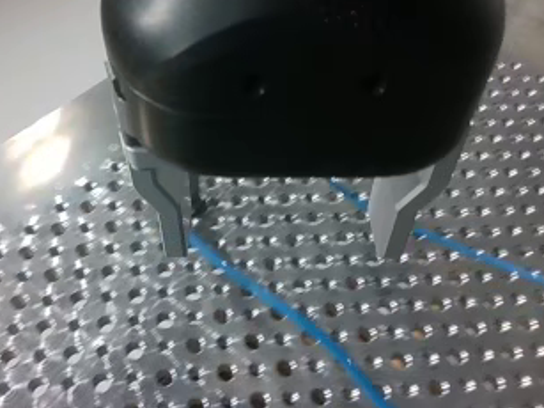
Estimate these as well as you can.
estimated depth of the spot at (371,258) - 0.298 m
direct distance the spot at (472,169)–the spot at (11,196) - 0.275 m
the spot at (489,316) to the spot at (59,309) dist - 0.219 m
range to the spot at (82,245) - 0.283 m
relative depth the spot at (472,169) wrt the spot at (11,196) - 0.048 m
true distance the spot at (433,320) to the spot at (371,258) - 0.045 m
